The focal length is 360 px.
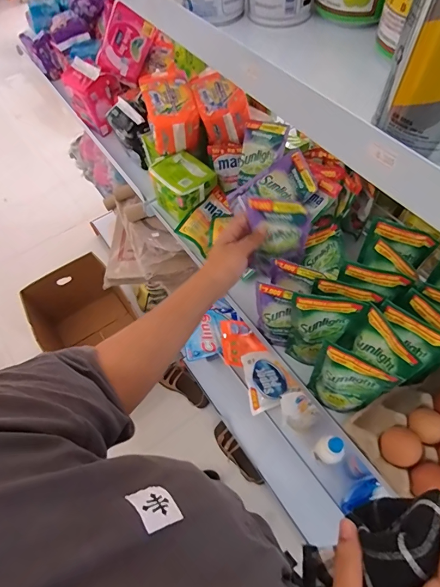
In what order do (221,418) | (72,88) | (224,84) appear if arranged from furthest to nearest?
(221,418) → (72,88) → (224,84)

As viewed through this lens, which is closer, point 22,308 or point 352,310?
point 352,310

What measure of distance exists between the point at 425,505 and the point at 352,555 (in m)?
0.070

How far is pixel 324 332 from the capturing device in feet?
1.593

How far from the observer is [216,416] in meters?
1.342

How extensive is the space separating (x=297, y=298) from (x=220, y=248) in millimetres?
119

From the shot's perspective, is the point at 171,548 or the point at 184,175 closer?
the point at 171,548

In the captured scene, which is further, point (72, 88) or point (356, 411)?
point (72, 88)

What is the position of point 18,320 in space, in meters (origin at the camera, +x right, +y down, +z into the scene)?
(-1.071, 0.143, 1.932)

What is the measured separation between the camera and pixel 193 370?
1.361m

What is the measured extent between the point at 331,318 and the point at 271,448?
0.927 meters

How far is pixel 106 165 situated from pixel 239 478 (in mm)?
1143

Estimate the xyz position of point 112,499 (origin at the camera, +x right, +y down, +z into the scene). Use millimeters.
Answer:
(-65, 125, 221)

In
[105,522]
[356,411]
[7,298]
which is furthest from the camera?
[7,298]

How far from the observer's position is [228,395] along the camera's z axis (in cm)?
133.5

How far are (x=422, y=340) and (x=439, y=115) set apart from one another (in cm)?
31.6

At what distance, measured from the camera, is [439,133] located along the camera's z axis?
187mm

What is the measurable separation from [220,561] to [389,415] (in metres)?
0.323

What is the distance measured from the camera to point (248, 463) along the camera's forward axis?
122.8cm

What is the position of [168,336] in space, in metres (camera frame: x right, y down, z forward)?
(-0.063, 0.052, 0.447)

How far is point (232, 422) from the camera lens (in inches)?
51.50

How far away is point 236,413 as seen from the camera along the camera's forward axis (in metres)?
1.315

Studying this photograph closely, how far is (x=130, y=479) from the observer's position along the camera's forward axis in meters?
0.246
